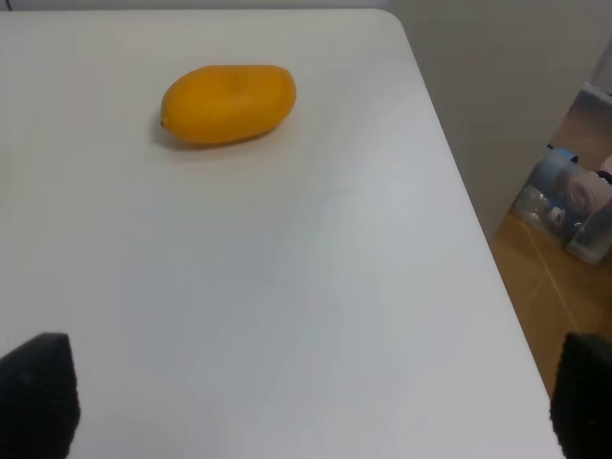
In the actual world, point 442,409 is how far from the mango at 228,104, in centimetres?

28.3 centimetres

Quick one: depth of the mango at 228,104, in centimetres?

47.0 centimetres

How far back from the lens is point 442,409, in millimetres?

354 millimetres

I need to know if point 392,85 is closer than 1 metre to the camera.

Yes

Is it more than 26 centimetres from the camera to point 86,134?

Yes

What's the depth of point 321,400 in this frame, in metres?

0.355 metres

